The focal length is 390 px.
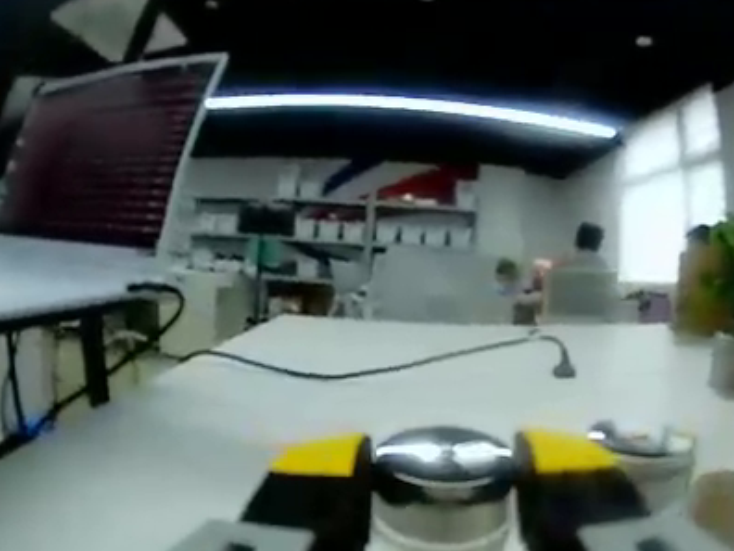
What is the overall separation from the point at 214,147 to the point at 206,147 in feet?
0.45

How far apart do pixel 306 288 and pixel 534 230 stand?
336.7 cm

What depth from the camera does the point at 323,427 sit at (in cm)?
33.5

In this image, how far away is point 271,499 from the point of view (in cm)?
7.2

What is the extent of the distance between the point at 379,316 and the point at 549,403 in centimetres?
117.1

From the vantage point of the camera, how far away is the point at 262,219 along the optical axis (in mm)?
3892

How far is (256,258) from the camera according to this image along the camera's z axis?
390.5 cm

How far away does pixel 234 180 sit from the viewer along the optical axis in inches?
218.79

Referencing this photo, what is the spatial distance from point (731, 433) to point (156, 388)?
1.971 ft

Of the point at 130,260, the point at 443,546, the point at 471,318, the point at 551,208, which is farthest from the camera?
the point at 551,208

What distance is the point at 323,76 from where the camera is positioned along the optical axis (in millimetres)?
3384

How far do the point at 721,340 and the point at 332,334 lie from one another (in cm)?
77.2

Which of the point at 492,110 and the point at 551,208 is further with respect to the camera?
the point at 551,208

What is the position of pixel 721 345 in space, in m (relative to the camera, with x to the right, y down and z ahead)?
(0.152, 0.034, 0.113)

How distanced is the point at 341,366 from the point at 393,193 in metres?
5.01

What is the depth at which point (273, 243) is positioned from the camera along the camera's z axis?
159.43 inches

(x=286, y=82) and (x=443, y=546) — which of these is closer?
(x=443, y=546)

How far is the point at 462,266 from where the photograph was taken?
152.8cm

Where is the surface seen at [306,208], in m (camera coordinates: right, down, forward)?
(-0.874, -0.932, 5.413)

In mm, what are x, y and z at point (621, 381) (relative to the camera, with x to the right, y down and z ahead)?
(361, 160, 457)

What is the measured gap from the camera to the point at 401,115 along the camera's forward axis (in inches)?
184.90

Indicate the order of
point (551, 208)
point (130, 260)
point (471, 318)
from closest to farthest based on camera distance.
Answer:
1. point (130, 260)
2. point (471, 318)
3. point (551, 208)

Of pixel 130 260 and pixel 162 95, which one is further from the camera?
pixel 162 95
